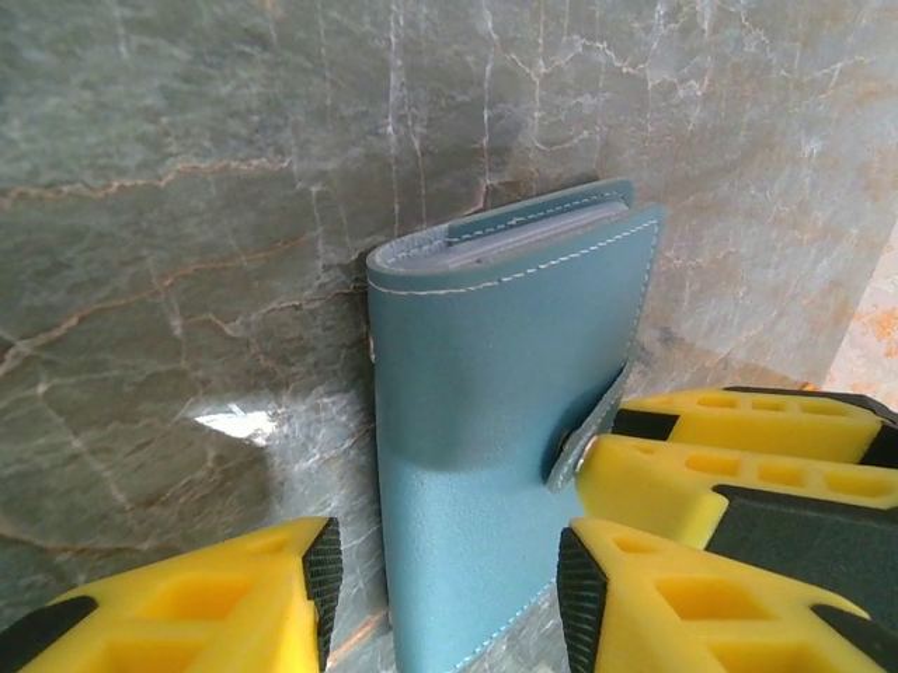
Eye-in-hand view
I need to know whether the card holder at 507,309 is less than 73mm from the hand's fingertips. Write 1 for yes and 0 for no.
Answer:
1
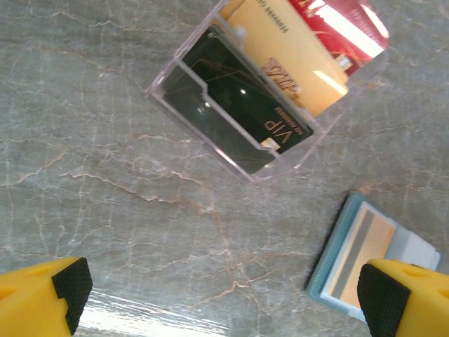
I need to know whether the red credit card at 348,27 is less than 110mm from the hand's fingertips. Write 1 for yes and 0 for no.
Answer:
0
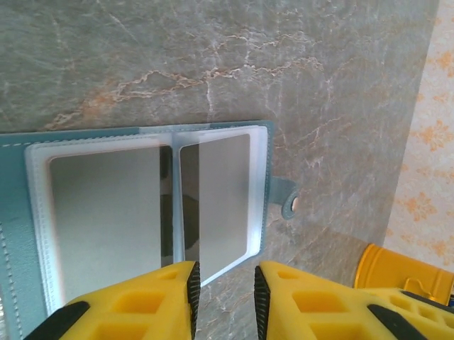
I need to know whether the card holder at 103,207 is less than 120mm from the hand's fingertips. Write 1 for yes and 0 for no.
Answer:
1
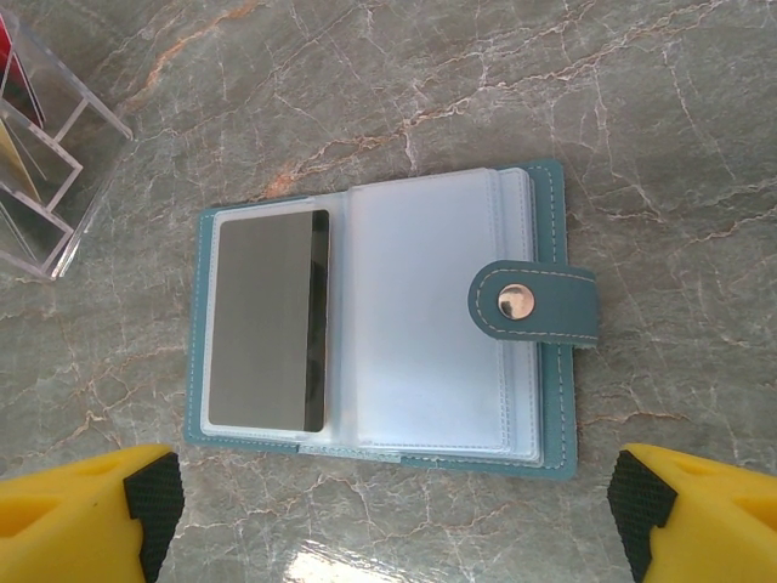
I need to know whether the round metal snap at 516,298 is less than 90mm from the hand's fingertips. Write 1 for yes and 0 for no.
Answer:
1
